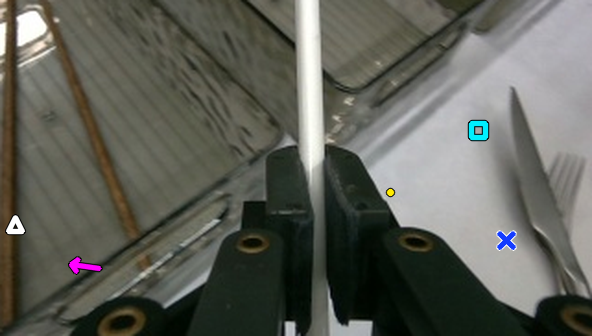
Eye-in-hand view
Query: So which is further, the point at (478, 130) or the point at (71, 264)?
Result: The point at (478, 130).
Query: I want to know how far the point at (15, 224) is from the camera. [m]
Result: ~0.212 metres.
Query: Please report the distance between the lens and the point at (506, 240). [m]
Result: ~0.255 metres.
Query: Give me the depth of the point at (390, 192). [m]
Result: ~0.257 metres.
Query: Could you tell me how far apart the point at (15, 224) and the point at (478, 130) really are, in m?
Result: ~0.299 metres.
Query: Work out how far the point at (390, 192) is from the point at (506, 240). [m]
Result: ~0.076 metres.
